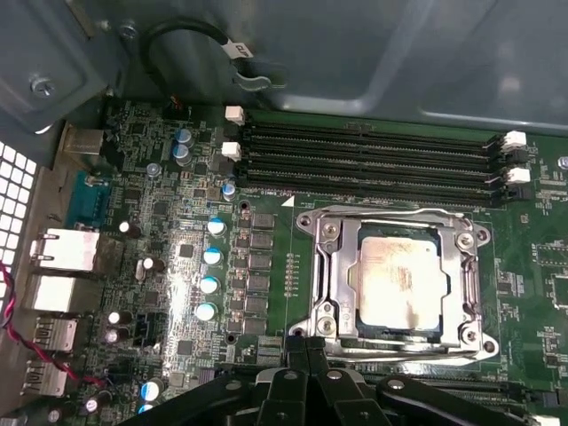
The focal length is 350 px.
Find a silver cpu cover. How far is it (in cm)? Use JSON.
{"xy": [395, 293], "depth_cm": 16.8}
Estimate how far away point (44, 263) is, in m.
0.144
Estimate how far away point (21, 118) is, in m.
0.129
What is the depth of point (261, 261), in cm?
17.1
